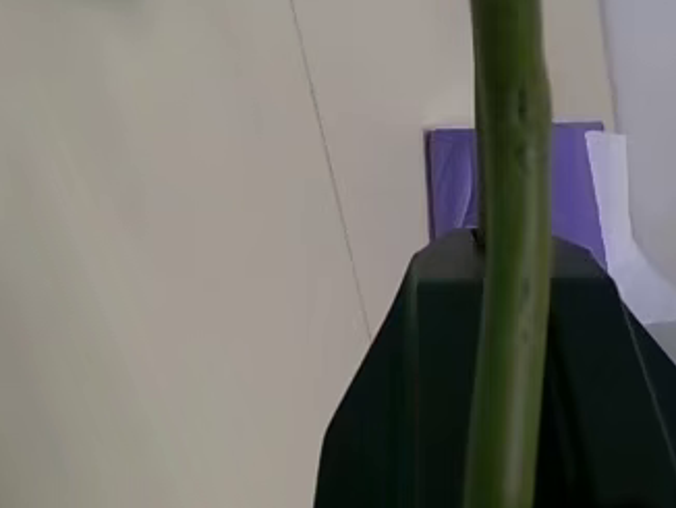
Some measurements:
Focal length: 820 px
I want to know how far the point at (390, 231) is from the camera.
Around 34.0 centimeters.
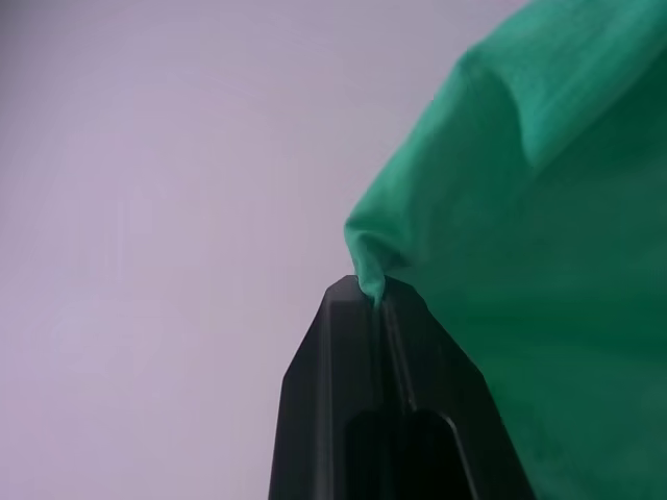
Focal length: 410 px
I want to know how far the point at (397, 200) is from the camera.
Around 7.9 centimeters.
